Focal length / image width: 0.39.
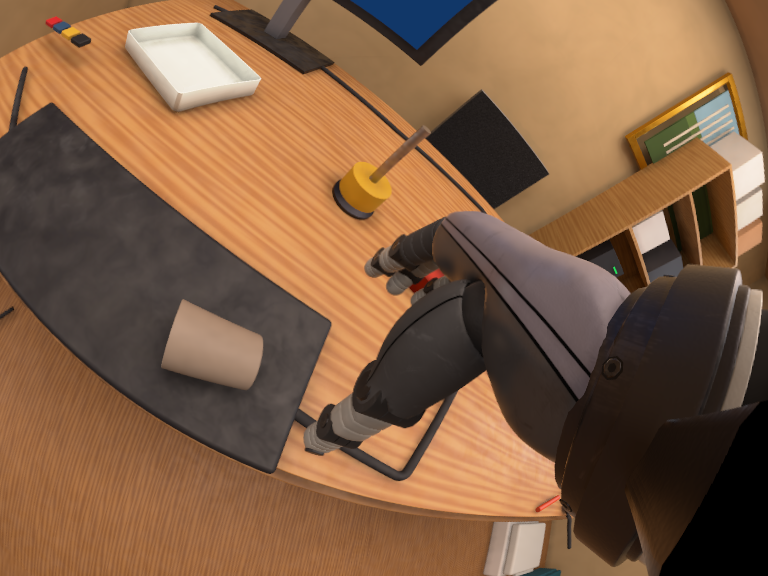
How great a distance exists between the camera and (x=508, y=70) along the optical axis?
1080 millimetres

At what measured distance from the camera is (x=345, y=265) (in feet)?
1.57

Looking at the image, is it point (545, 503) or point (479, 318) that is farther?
point (545, 503)

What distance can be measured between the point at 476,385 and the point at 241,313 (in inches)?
18.79

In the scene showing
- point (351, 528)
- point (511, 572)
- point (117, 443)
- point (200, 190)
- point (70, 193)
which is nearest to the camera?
point (70, 193)

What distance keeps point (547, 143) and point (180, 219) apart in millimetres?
1663

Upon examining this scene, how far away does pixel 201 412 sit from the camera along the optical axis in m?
0.24

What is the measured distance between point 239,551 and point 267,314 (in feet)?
3.22

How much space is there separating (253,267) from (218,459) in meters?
0.81

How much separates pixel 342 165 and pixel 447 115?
109.3 cm

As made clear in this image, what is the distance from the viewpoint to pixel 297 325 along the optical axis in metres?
0.36

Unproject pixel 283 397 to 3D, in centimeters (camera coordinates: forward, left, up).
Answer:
(31.2, 11.6, -12.6)

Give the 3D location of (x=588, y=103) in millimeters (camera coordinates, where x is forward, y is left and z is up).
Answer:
(1050, -1046, 944)

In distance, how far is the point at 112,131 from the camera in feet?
0.88

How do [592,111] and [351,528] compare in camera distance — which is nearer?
[351,528]

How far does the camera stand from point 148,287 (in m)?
0.25

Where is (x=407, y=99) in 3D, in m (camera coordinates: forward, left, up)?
(1.336, -0.124, 0.991)

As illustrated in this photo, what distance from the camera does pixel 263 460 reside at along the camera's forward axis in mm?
264

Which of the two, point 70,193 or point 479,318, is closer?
point 479,318

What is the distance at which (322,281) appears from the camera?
43.6 centimetres

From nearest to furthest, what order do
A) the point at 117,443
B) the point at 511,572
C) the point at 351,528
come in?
the point at 117,443 → the point at 351,528 → the point at 511,572

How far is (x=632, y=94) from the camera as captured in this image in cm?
90.1

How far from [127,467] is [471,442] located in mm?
1004
